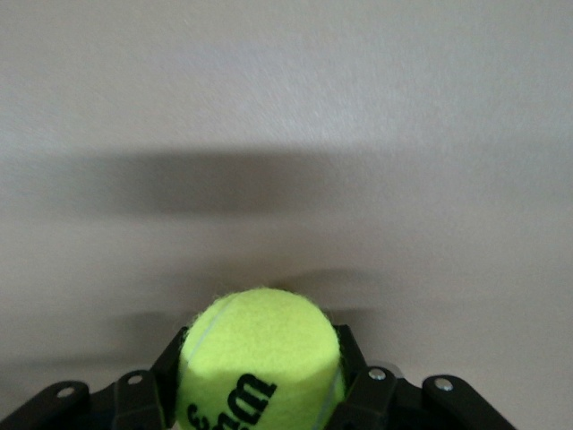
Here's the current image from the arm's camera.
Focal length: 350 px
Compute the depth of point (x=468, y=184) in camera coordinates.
Around 15.4cm

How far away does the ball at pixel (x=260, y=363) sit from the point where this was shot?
Around 10.7cm

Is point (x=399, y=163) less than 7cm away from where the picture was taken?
No

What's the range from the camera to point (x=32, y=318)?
Around 16.4cm

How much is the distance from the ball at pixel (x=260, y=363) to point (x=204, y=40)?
Around 12.6cm

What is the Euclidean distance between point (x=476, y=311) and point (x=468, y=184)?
Around 6.1cm

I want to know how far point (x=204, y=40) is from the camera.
Around 14.3cm

